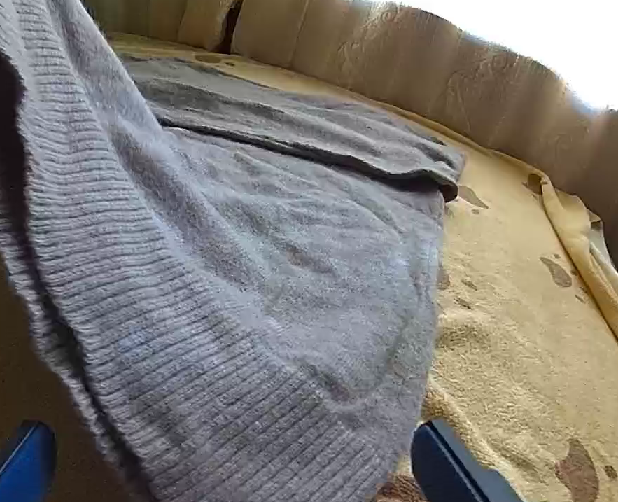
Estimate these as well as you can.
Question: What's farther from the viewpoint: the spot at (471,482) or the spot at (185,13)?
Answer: the spot at (185,13)

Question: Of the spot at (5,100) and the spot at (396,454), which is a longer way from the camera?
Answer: the spot at (396,454)

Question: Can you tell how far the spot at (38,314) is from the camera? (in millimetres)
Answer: about 95 mm

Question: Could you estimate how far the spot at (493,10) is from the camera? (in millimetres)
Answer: about 490 mm

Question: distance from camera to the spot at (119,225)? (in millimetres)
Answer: about 124 mm

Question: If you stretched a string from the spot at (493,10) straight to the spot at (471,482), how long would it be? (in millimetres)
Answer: about 606 mm

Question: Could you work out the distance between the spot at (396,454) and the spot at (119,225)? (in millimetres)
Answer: about 124 mm

